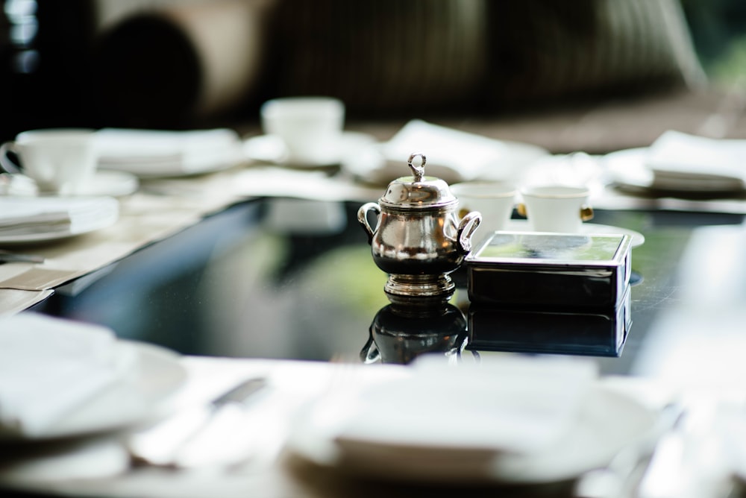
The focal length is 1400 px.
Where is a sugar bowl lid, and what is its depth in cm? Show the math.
Location: (418, 189)
Edges: (386, 190), (450, 189)
Size in the image = √((450 − 386)² + (190 − 189)²) = 64 px
Actual size ≈ 5.6 cm
Distance = focal length × actual size ÷ size in the image = 1400 × 5.6 ÷ 64 = 122.5 cm
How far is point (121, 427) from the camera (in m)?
0.929
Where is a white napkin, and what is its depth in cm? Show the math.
Location: (472, 405)
Edges: (340, 421), (586, 390)
Size in the image = √((586 − 340)² + (421 − 390)²) = 248 px
Actual size ≈ 15.7 cm
Distance = focal length × actual size ÷ size in the image = 1400 × 15.7 ÷ 248 = 88.6 cm
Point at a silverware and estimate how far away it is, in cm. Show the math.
Location: (186, 426)
Edges: (133, 459), (265, 379)
Size in the image = √((265 − 133)² + (459 − 379)²) = 154 px
Actual size ≈ 10.4 cm
Distance = focal length × actual size ÷ size in the image = 1400 × 10.4 ÷ 154 = 94.5 cm
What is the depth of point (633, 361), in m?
1.081
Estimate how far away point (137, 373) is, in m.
0.994
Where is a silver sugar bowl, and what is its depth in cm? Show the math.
Location: (418, 237)
Edges: (414, 153), (423, 303)
Size in the image = √((423 − 414)² + (303 − 153)²) = 150 px
Actual size ≈ 13.1 cm
Distance = focal length × actual size ÷ size in the image = 1400 × 13.1 ÷ 150 = 122.3 cm
